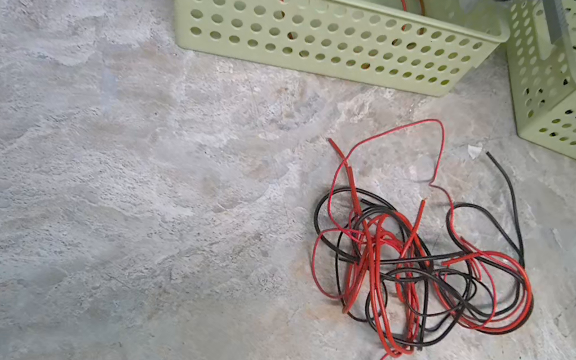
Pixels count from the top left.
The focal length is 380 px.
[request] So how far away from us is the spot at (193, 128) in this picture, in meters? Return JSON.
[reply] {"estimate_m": 0.313}
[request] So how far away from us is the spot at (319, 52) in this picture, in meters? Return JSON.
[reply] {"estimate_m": 0.349}
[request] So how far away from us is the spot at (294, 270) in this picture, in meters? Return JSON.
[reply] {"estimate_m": 0.279}
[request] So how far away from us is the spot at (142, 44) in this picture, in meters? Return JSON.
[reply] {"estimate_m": 0.338}
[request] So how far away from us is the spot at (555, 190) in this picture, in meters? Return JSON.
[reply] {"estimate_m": 0.399}
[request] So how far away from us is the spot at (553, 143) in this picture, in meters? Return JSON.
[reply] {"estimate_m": 0.412}
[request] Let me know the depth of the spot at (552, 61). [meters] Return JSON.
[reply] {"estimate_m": 0.390}
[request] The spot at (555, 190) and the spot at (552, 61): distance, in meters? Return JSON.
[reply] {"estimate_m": 0.128}
